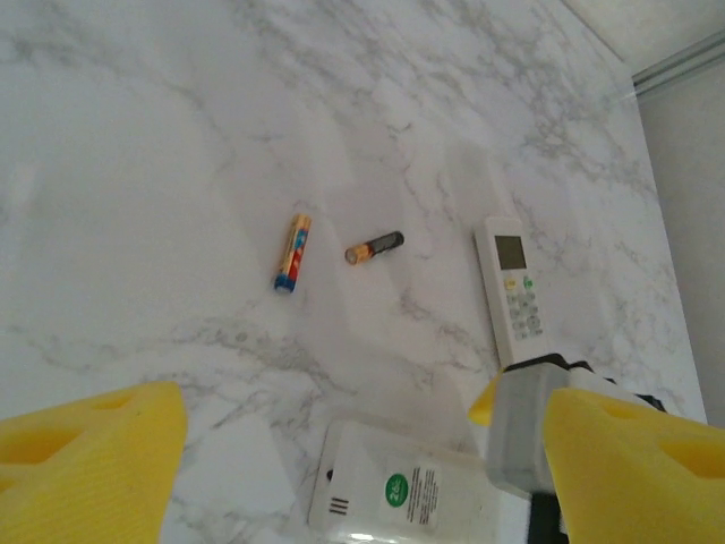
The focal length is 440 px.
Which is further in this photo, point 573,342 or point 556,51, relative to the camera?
point 556,51

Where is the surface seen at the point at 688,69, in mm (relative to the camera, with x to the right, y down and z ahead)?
(534, -327, 717)

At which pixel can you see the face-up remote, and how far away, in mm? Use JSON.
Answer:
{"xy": [515, 289], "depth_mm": 334}

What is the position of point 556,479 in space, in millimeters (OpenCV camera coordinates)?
(40, 43, 90)

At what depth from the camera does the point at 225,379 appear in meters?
0.199

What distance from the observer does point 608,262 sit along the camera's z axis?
0.498 meters

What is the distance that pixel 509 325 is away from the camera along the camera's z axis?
12.60 inches

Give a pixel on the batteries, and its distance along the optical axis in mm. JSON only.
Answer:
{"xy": [292, 253], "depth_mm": 226}

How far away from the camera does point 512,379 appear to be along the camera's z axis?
162 mm

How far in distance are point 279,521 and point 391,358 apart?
10.4 centimetres

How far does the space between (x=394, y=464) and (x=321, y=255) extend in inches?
4.57

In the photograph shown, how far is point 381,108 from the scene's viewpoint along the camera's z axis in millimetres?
308

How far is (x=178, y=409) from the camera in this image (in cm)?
9.3

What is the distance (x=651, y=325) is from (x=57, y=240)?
0.606 meters

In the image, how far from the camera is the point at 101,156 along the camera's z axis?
187 millimetres

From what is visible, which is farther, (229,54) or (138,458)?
(229,54)

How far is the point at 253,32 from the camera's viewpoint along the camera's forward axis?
9.94 inches

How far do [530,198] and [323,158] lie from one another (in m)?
0.235

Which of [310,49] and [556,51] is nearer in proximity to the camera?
[310,49]

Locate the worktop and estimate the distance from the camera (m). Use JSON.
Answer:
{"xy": [170, 137], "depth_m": 0.208}
